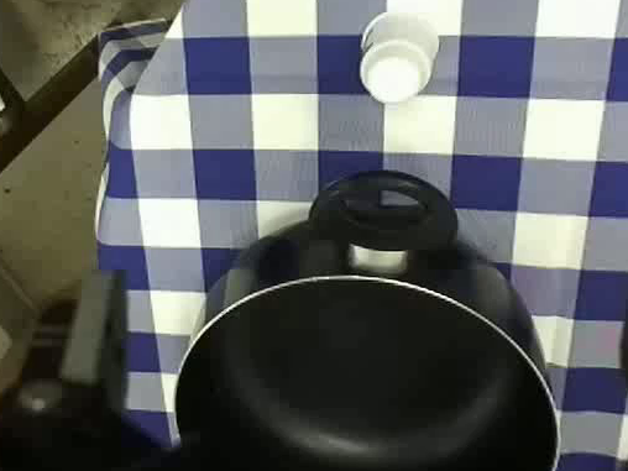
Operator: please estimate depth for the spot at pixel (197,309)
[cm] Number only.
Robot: 70.5
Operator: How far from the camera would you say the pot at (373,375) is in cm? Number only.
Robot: 71.4
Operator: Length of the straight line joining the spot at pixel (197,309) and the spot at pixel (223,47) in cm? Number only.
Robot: 21.5
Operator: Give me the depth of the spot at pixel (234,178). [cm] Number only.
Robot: 64.2
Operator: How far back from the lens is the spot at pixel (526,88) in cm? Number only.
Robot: 59.0
